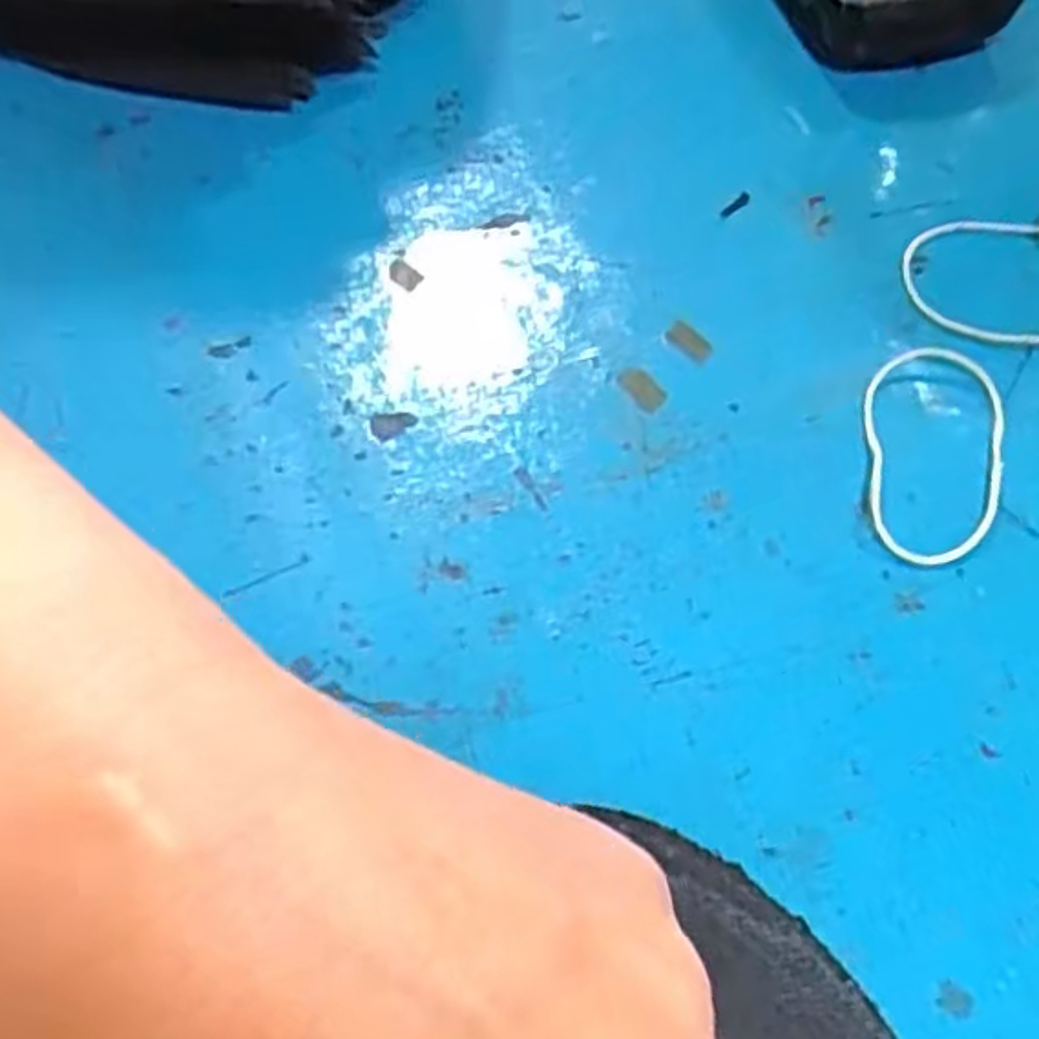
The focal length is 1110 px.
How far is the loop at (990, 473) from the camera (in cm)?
27.7
